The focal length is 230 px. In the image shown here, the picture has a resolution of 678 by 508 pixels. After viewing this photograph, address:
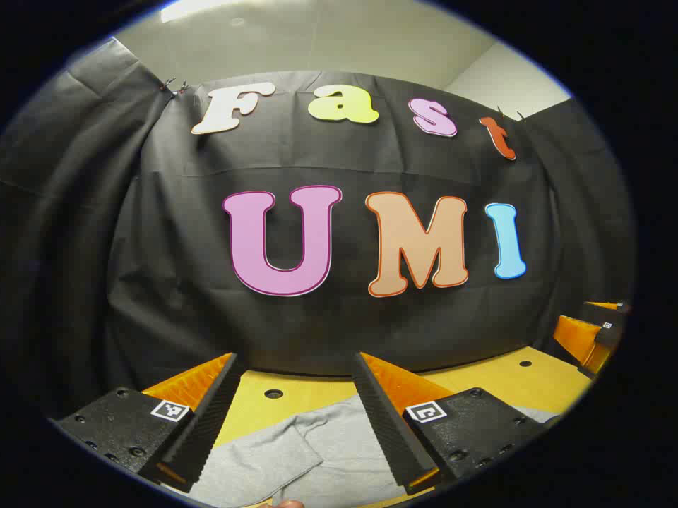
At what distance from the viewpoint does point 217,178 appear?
0.552 m

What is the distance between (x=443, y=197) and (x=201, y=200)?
71.9 centimetres

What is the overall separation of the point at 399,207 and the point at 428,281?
0.245 meters

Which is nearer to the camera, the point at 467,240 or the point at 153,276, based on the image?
the point at 153,276

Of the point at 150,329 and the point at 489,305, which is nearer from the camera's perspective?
the point at 150,329

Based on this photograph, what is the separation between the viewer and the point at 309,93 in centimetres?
61.9

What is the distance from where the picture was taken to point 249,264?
55.1cm

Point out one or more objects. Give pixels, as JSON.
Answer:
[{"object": "table", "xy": [505, 385]}]

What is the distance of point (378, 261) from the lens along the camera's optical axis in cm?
58.6

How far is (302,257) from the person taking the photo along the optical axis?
1.854 feet

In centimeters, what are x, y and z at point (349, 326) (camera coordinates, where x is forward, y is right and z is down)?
(57.9, 3.5, 21.9)

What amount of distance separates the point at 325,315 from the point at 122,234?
0.674 m

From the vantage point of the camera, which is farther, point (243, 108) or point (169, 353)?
point (243, 108)

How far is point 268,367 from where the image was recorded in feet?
1.865

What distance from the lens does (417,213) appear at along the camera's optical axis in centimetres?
61.1

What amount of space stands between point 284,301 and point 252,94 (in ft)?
2.756

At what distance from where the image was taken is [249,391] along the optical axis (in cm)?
46.9

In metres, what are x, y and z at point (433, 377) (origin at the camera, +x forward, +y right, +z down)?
(0.551, 0.310, 0.418)
